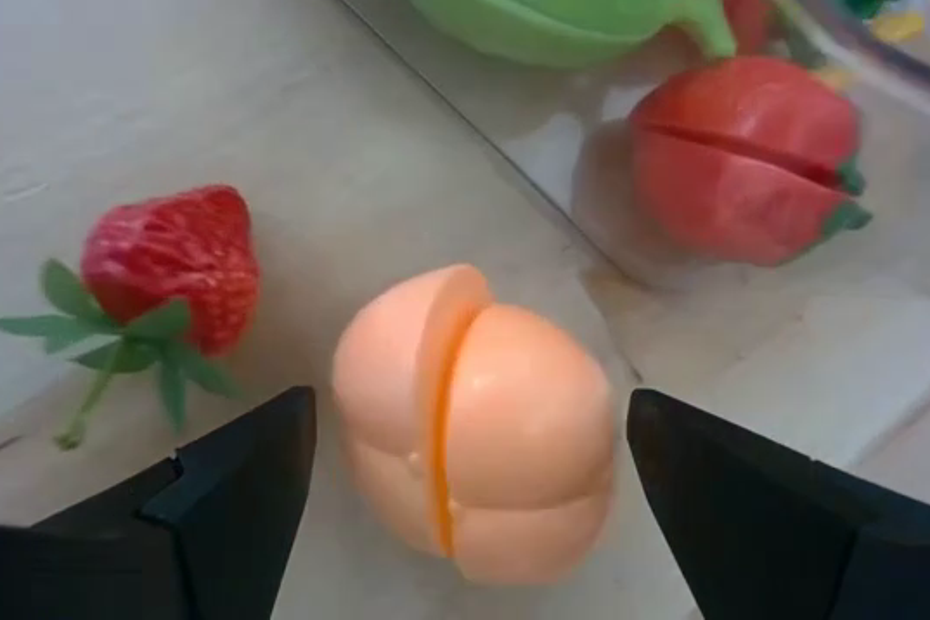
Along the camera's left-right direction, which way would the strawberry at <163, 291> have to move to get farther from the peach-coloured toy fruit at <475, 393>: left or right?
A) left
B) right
A) left
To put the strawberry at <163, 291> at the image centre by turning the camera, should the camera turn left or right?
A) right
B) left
B) left
